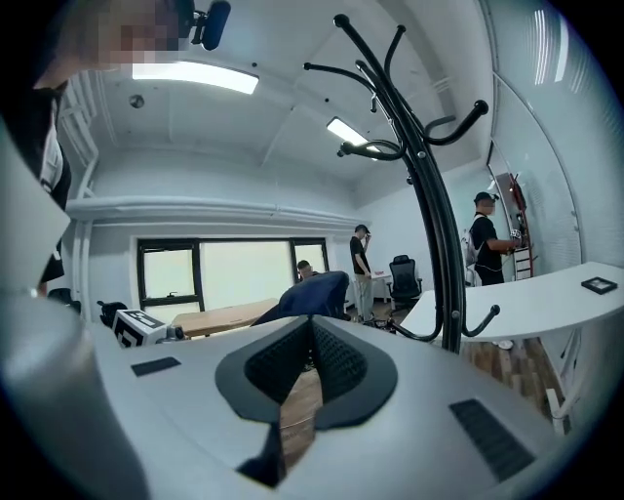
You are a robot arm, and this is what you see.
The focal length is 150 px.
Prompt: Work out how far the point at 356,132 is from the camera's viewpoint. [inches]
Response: It's roughly 69.4 in from the lens.

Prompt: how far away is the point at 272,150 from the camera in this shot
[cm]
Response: Approximately 242.0 cm.

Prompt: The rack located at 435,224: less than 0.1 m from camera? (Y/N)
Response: N.

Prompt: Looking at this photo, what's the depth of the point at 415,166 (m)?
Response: Somewhere near 0.195 m.

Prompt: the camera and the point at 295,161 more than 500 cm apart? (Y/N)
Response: N.

